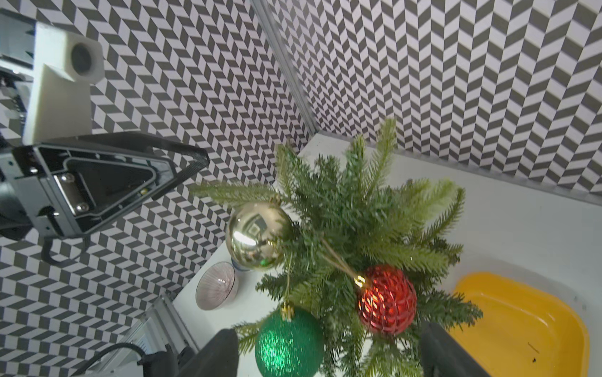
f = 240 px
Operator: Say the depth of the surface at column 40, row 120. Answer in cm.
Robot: 18.5 cm
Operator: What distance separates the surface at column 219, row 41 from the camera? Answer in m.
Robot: 0.659 m
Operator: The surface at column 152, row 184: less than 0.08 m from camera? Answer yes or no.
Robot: no
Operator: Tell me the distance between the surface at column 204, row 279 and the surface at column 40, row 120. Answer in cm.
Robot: 56.4 cm
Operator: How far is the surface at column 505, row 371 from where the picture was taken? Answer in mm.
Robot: 353 mm
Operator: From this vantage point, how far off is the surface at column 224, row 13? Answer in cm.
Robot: 64.5 cm
